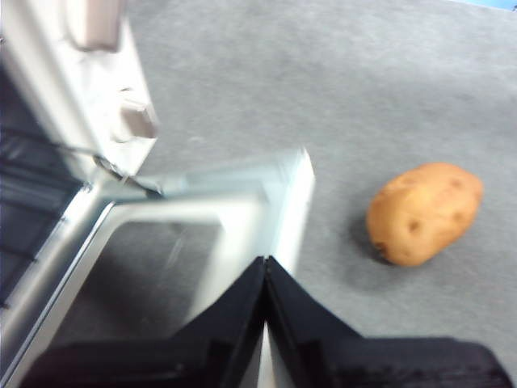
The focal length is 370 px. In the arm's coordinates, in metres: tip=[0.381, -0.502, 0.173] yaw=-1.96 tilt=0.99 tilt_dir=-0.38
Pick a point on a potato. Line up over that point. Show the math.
Potato: at (424, 209)
Where the gripper would land: (270, 372)
Offset right in the image: about 0.107 m
Offset up in the image: about 0.090 m
Image right, in the arm's axes = (cos(yaw), sin(yaw)) = (cos(-1.96), sin(-1.96)) = (-0.379, -0.925)
Image up, in the arm's axes = (-sin(yaw), cos(yaw)) = (0.925, -0.379)
Move = offset right * image right + offset up * image up = 0.107 * (-0.379, -0.925) + 0.090 * (0.925, -0.379) = (0.043, -0.133) m
Target = tip + move = (0.381, -0.502) + (0.043, -0.133) = (0.424, -0.635) m
Distance to move = sqrt(0.043^2 + (-0.133)^2) = 0.140 m
Lined up before the move (within 0.02 m)? 0.140 >= 0.02, so no
